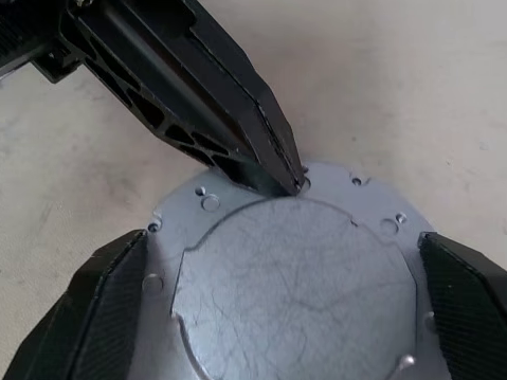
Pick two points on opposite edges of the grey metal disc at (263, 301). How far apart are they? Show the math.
Physical span: about 6.5 cm
Edges: (143, 301), (429, 301)
Span in the image = 429 - 143 = 286 px
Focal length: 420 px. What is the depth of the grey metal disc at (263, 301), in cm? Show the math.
Depth = focal length * physical span / span in the image = 420 * 6.5 / 286 = 9.5 cm
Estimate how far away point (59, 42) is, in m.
0.112
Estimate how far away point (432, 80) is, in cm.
18.3
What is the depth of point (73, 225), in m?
0.144
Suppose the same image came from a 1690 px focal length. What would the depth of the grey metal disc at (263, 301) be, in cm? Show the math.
Depth = focal length * physical span / span in the image = 1690 * 6.5 / 286 = 38.4 cm
